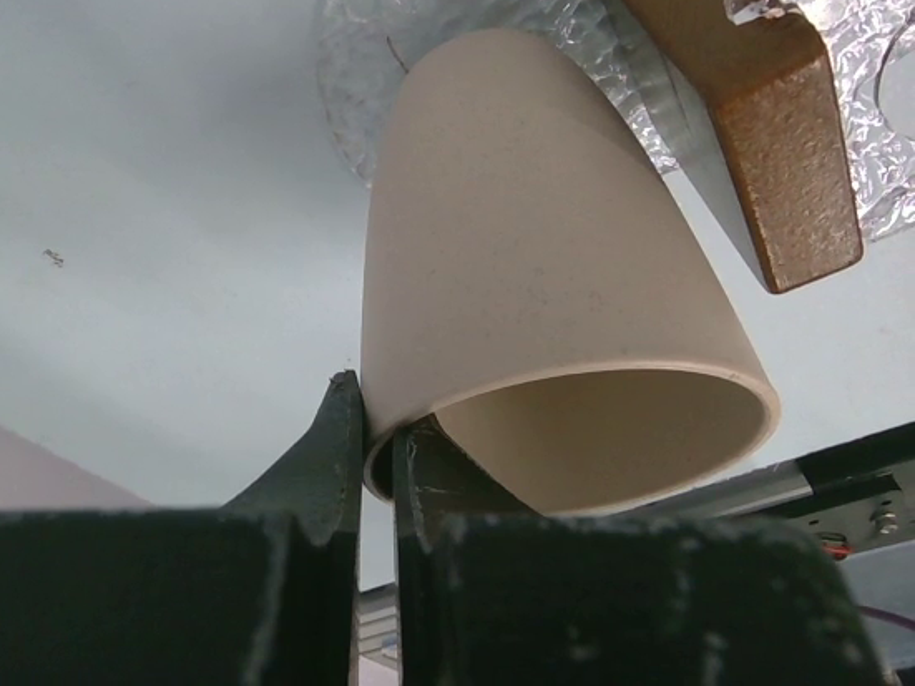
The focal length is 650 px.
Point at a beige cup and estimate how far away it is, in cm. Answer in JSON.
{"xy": [547, 311], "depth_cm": 10.1}
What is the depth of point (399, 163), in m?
0.140
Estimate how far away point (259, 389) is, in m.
0.285
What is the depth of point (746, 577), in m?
0.032
